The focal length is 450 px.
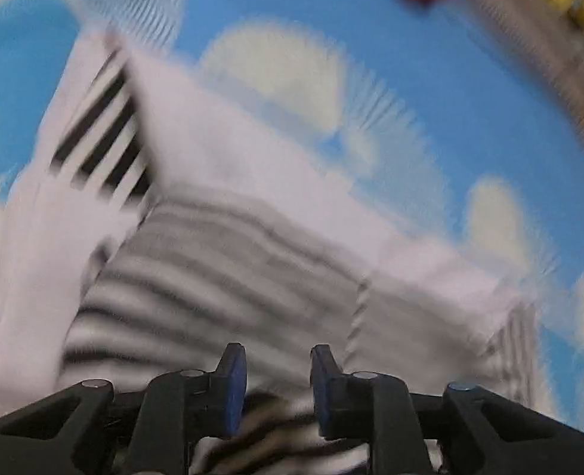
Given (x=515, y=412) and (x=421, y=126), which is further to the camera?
(x=421, y=126)

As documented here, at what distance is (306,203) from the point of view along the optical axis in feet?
1.003

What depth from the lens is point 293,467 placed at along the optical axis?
0.704 feet

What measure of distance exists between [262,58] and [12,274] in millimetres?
258

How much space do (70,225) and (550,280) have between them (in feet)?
1.841

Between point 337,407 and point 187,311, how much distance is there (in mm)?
141

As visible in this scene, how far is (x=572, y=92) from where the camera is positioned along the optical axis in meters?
1.180

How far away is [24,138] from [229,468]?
7.96 inches

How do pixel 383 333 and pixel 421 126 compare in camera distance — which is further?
pixel 421 126

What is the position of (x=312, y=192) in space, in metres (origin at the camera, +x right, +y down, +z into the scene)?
(0.014, -0.032, 0.313)

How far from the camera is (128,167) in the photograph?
228mm

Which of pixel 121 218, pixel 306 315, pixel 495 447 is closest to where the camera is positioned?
pixel 495 447

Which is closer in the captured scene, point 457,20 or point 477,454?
point 477,454

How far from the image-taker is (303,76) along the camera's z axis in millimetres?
369

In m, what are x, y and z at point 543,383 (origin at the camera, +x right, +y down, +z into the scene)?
(0.280, 0.160, 0.415)

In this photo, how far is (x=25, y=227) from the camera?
0.619 feet

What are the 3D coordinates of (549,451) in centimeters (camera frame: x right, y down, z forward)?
(4.5, 3.7, 6.1)

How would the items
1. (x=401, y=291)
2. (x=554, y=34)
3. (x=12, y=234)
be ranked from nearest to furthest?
(x=12, y=234) → (x=401, y=291) → (x=554, y=34)

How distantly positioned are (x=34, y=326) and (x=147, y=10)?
0.245 m

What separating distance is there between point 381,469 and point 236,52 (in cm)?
33.1

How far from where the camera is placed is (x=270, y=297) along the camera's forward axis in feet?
0.842

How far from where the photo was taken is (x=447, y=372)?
0.318 metres

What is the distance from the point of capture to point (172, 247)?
23.1 centimetres
